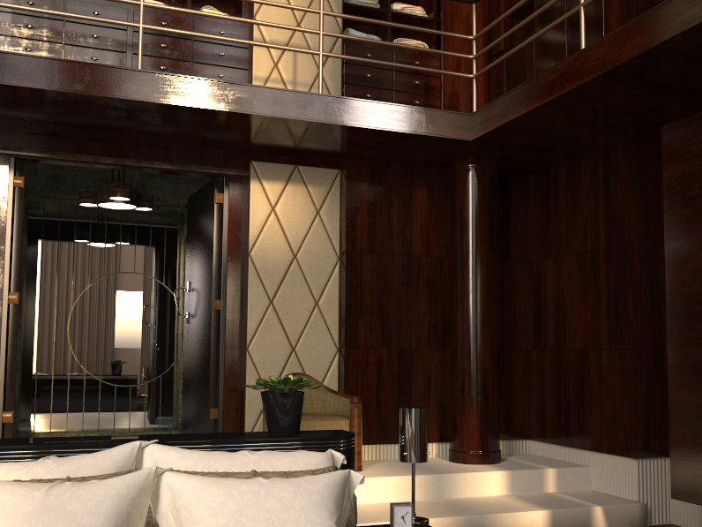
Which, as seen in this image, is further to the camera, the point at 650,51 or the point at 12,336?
the point at 12,336

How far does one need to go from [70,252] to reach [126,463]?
449 cm

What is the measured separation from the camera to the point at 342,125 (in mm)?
4368

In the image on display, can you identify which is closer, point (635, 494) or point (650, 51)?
point (650, 51)

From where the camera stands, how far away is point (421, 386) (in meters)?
5.06

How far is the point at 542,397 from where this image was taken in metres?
5.18

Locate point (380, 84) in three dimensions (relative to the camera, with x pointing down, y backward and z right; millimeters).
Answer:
(-1218, -5368, 202)

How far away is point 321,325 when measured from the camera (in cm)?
497

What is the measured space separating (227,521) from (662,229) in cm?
359

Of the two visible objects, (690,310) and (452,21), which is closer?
(690,310)

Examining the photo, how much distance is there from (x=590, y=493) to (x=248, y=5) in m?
3.72

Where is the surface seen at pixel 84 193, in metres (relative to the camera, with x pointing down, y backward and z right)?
(-0.48, -5.44, -1.84)

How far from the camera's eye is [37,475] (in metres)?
2.03

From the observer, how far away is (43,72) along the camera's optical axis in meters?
3.84

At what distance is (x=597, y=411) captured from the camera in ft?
15.2

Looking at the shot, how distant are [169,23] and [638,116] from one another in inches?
112

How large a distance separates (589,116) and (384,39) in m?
1.90

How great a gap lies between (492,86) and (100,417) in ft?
13.0

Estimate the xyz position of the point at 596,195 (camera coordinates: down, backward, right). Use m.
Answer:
(-0.41, -4.77, 1.50)

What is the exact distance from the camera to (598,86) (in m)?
3.69

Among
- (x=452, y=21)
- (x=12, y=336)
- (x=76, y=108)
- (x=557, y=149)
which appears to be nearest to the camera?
(x=76, y=108)

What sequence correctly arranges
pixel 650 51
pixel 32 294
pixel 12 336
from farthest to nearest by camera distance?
pixel 32 294 → pixel 12 336 → pixel 650 51

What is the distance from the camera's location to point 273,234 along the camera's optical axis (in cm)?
493
